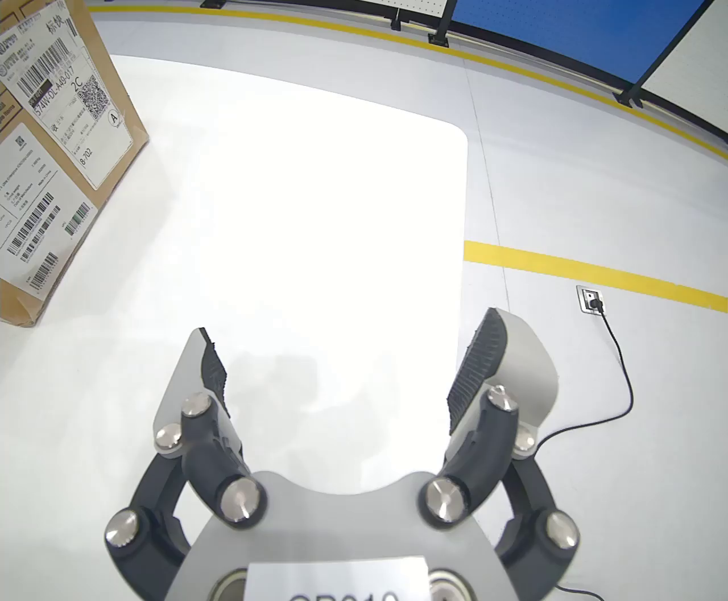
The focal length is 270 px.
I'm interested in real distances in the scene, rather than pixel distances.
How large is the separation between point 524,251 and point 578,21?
1.696 m

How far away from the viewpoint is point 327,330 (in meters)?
0.244

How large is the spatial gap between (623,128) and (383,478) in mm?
2575

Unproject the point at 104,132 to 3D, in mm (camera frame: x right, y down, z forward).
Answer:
(-245, -165, 245)

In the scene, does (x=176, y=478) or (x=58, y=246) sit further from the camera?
(x=58, y=246)

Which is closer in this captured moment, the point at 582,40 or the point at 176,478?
the point at 176,478

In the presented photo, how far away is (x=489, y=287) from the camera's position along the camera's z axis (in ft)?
3.342

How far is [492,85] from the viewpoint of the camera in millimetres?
1605

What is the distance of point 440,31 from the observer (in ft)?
5.393

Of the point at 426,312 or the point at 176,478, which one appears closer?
the point at 176,478

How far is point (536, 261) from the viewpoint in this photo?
43.38 inches

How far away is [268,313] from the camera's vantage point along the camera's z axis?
243 mm

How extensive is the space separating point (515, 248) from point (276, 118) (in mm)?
1077

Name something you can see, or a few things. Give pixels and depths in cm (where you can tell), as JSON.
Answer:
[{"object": "cable", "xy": [629, 388]}, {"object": "box", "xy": [63, 159], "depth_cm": 21.4}, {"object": "table", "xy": [313, 199], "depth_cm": 29.6}, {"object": "socket", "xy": [590, 295], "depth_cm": 107.3}]

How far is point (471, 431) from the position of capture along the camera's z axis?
0.072 meters

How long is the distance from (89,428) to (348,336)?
207 millimetres

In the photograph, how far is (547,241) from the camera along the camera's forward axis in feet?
3.795

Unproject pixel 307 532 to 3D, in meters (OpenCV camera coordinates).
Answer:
(-0.010, 0.044, 0.053)
